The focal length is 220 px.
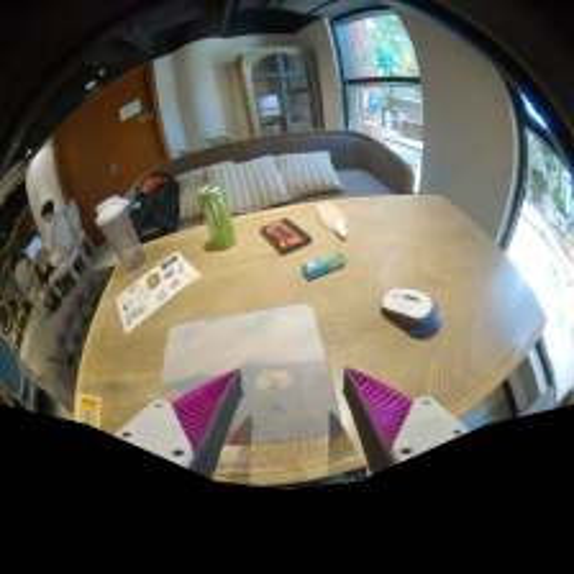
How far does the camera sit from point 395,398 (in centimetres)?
10.1

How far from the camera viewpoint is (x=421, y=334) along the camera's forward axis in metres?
0.277

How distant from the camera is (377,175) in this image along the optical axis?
1163 mm

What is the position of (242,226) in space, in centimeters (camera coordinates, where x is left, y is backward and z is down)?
(11.4, -54.2, -14.9)

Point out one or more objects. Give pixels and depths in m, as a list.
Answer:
- grey sofa (280, 144): 1.223 m
- green bottle (216, 219): 0.437 m
- round wooden table (462, 257): 0.374 m
- printed sheet (155, 288): 0.423 m
- pale grey square mat (247, 354): 0.297 m
- white cup (119, 231): 0.416 m

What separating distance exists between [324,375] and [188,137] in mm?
2881

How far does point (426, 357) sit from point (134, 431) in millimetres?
322

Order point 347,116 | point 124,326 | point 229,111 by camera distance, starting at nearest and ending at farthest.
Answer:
point 124,326 < point 347,116 < point 229,111

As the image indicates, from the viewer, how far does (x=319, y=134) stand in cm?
118.7

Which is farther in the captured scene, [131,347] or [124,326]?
[124,326]

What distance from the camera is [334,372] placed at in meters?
0.265

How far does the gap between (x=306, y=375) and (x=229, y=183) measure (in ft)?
3.890

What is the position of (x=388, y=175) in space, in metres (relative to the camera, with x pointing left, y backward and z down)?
(-0.574, -1.072, -0.631)

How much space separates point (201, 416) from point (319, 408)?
18.3cm

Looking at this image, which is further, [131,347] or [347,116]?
[347,116]

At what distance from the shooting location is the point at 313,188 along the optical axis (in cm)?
111.7

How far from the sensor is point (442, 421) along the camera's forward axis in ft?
0.218

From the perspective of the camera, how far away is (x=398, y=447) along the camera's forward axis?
60 mm
